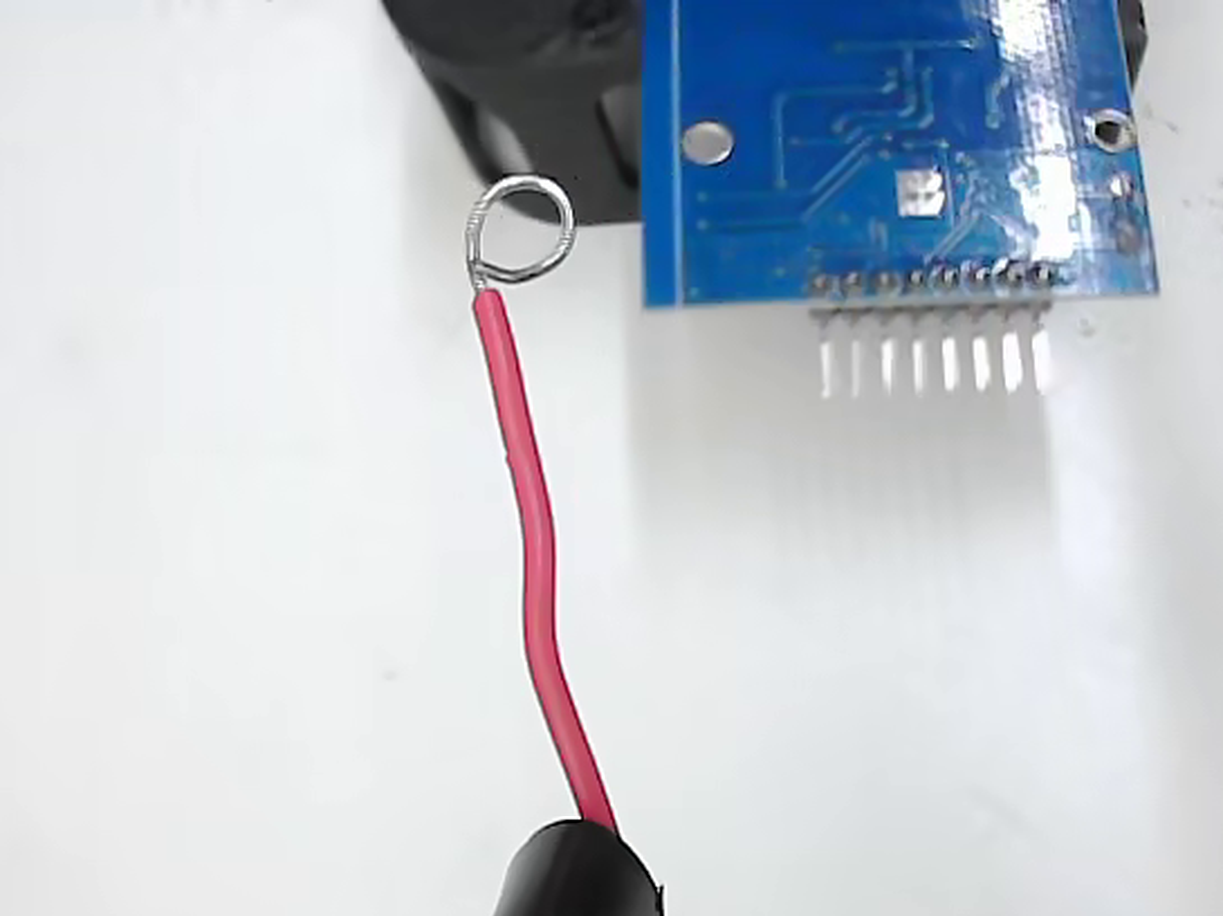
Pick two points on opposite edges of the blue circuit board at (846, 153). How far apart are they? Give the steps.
Real size ≈ 8.7 cm
Edges: (645, 153), (1138, 153)
Size in pixels = 1138 − 645 = 493 px
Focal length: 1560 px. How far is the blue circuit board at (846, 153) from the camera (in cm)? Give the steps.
Depth = focal length × real size / size in pixels = 1560 × 8.7 / 493 = 27.5 cm
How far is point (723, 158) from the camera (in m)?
0.260
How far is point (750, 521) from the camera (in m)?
0.333
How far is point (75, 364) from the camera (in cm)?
35.7
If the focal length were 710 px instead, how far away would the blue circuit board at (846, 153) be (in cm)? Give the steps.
Depth = focal length × real size / size in pixels = 710 × 8.7 / 493 = 12.5 cm
